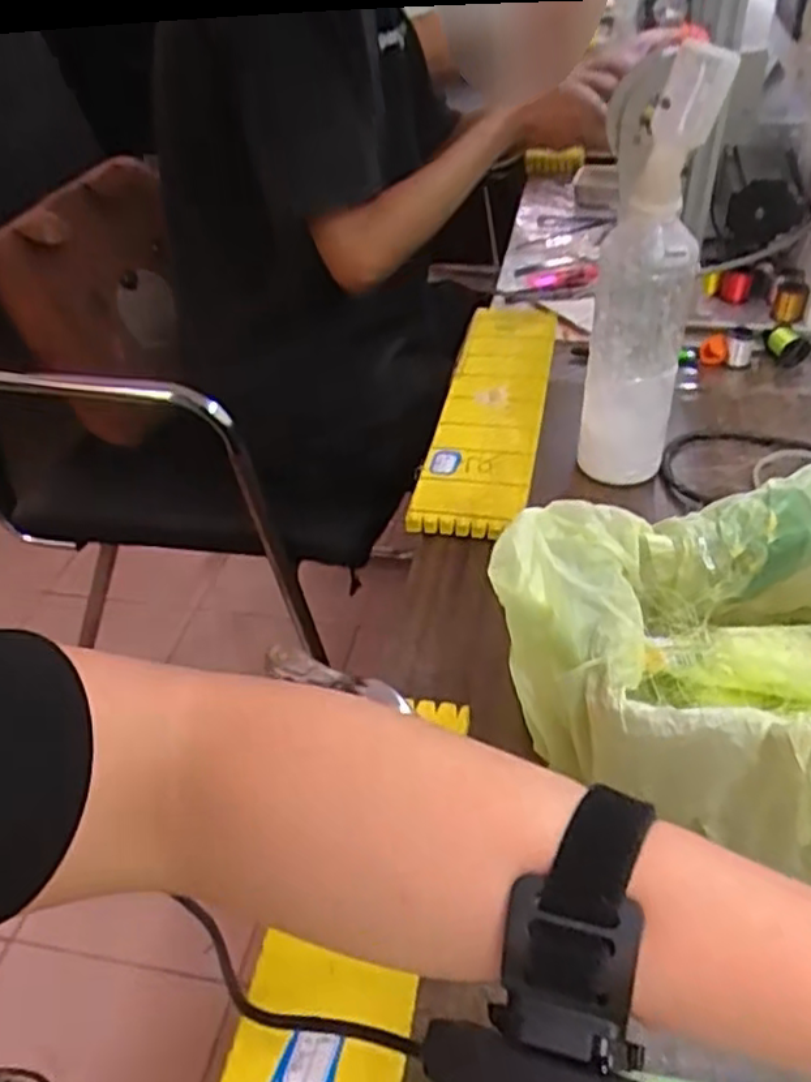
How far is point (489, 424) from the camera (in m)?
0.711
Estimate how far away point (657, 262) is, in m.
0.539
